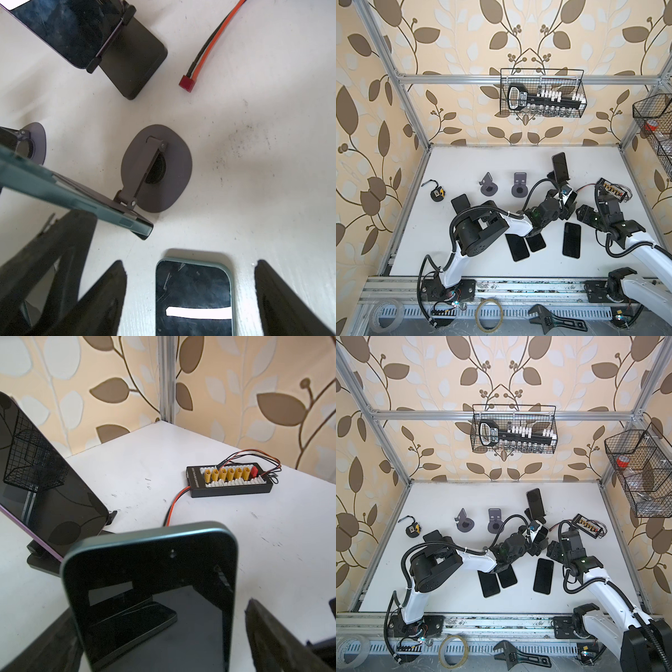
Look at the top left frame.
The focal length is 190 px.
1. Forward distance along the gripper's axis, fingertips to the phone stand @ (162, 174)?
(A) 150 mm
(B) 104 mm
B
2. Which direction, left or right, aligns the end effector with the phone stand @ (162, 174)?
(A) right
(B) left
B
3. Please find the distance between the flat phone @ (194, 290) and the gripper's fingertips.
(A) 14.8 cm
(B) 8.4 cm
B
